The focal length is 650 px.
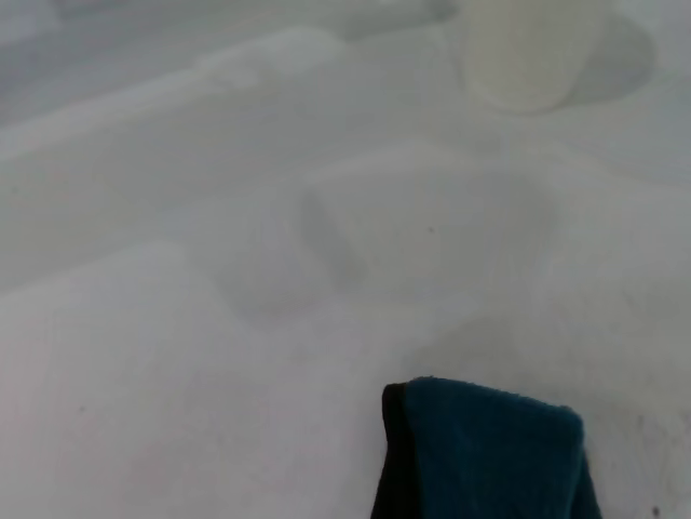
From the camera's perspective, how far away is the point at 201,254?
241mm

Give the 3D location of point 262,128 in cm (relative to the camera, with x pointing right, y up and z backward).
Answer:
(-3.8, 5.6, -27.5)

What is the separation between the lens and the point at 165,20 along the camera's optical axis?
314 mm

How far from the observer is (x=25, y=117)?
28.1cm

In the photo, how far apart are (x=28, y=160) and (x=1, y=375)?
0.095 meters

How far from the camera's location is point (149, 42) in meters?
0.306

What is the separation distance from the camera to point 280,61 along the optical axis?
0.297 m

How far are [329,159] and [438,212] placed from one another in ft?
0.165

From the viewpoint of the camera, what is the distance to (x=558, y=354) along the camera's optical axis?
0.712 feet

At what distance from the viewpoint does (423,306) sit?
22.7 cm

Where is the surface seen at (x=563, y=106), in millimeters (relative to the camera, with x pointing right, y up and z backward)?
(89, 65, -278)

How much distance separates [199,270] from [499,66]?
14.6 centimetres

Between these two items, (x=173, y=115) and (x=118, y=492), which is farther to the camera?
(x=173, y=115)

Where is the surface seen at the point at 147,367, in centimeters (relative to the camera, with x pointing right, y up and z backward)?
(-6.8, -3.5, -21.7)

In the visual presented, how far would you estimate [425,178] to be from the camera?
25.8cm

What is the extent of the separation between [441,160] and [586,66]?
0.282ft

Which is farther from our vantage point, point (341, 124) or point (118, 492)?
point (341, 124)

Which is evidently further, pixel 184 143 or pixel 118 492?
pixel 184 143

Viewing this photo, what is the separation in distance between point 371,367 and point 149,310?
8.0cm

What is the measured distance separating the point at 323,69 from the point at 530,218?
0.116m

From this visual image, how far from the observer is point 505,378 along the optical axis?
0.212 meters
